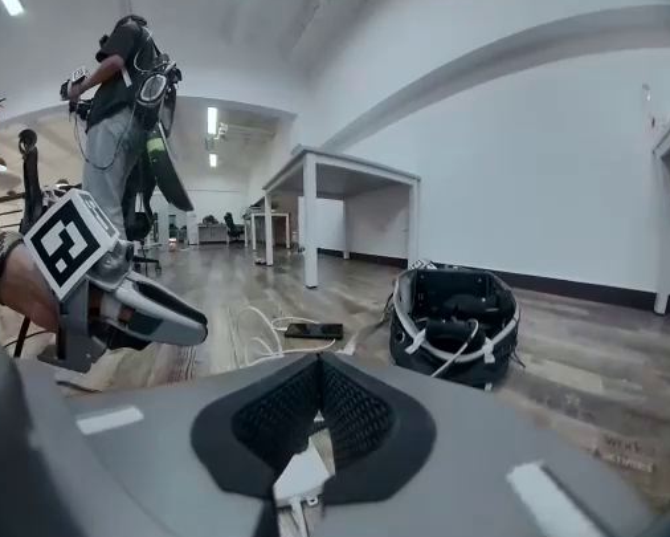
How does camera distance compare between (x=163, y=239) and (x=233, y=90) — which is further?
(x=163, y=239)

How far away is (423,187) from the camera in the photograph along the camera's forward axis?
4.841ft

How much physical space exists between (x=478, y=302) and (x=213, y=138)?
20.246 ft

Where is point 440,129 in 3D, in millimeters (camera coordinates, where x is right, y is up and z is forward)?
(822, 1047, 1234)

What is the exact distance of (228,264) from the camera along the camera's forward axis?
1.937 meters

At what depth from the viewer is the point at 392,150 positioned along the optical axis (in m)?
1.657

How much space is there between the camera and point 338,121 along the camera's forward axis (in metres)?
2.037

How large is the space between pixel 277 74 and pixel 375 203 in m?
2.672

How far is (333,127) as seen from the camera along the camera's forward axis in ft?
7.026

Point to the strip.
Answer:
[299,479]

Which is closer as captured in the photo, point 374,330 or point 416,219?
point 374,330

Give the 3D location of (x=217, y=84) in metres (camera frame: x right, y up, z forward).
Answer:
(-1.586, 2.525, 1.830)

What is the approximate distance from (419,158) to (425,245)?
725mm

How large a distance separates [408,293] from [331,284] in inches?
23.19

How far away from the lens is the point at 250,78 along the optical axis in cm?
204.2

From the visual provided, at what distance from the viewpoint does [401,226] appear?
1.700 m

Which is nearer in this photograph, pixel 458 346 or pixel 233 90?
pixel 458 346

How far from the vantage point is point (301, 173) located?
3.932 ft
